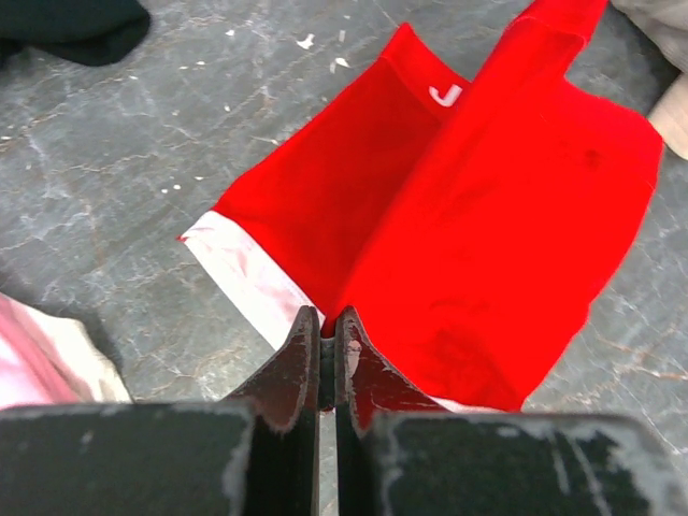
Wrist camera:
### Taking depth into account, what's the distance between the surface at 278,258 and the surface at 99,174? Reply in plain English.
Roughly 11.5 centimetres in a straight line.

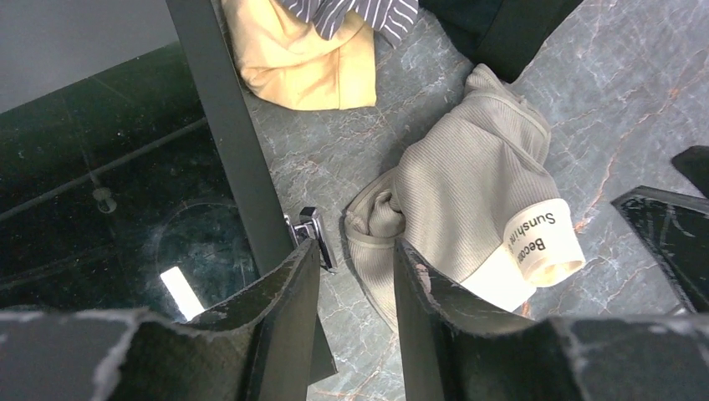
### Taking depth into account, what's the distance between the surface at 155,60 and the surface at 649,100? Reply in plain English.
Roughly 39.1 centimetres in a straight line.

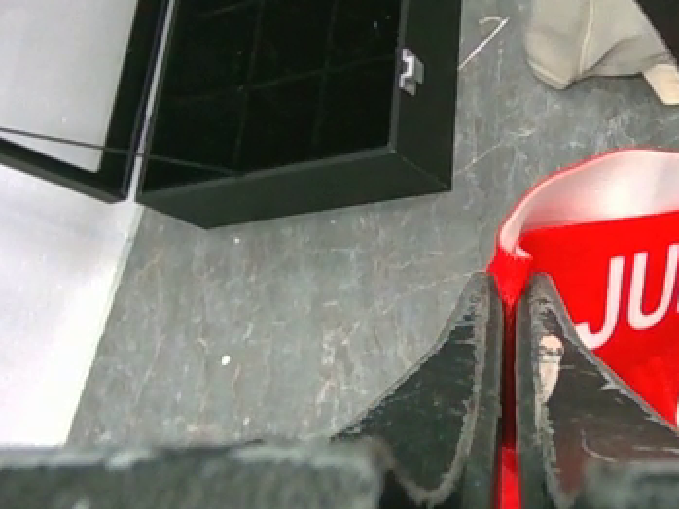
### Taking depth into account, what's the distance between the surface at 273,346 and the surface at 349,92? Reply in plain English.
Roughly 20.1 centimetres in a straight line.

